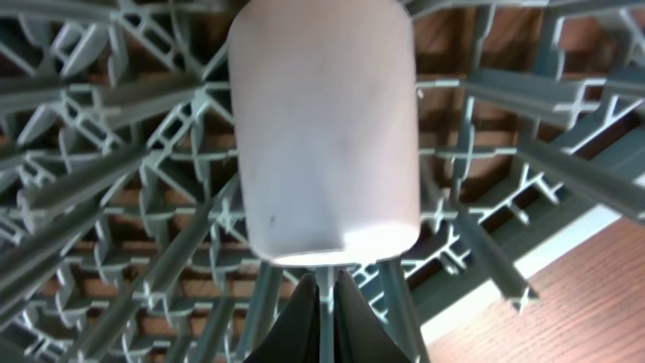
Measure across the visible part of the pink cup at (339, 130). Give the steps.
Real size ≈ 5.9 cm
Edges: (236, 135), (417, 128)
Apparent size = √((417 − 236)² + (135 − 128)²) = 181 px
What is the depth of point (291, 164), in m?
0.095
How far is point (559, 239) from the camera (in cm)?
19.1
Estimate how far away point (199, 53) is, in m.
0.180
